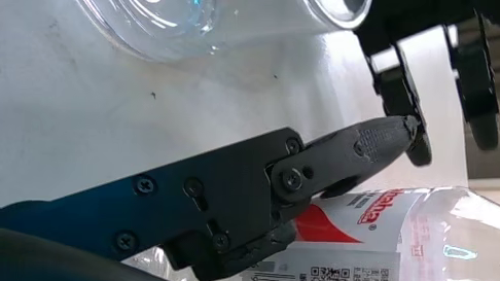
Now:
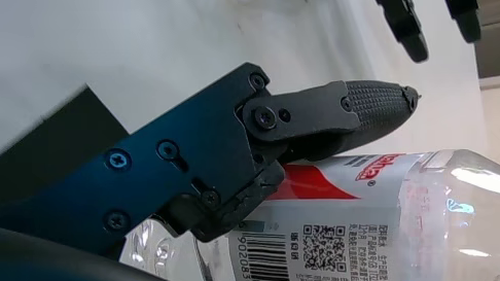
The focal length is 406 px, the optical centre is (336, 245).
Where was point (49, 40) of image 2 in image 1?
out of view
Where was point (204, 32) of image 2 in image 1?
[103, 86]
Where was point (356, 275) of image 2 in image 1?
moved
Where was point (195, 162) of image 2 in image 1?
moved
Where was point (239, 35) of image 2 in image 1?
[173, 101]
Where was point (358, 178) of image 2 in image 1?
moved
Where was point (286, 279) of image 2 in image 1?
moved
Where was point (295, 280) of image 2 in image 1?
moved
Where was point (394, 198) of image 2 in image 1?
moved
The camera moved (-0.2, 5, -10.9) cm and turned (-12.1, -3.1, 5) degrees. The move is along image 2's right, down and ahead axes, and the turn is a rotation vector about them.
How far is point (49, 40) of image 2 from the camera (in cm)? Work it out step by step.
In image 1: out of view, so can't triangulate
Depth ≈ 17.3 cm
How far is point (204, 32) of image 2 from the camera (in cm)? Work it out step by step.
In image 1: (103, 86)
Lens distortion: small
Without the rotation = (103, 86) rotated by (12.1, 3.1, -5) degrees = (91, 7)
Parallax in x = 91 − 204 = -113 px
Pixels from centre = 91 − 336 = -245 px
Depth = (focal length × move right − pixels from centre × move ahead) / parallax = (406 × (-0.2) − (-245) × (-10.9)) / (-113) = (-81.2 − 2670.5) / (-113) = -2751.7 / (-113) = 24.4 cm
